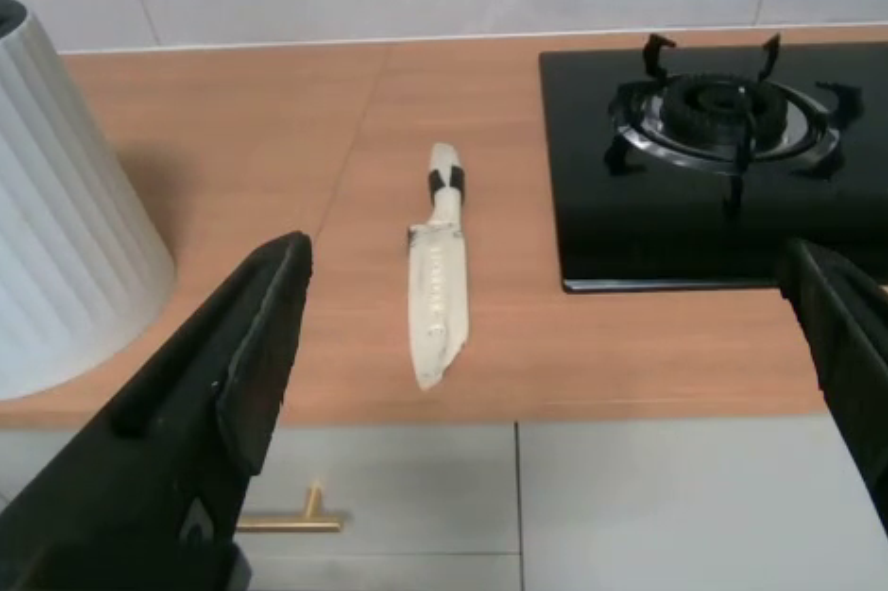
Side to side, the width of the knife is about 1.5 inches.
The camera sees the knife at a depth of 18.1 inches.
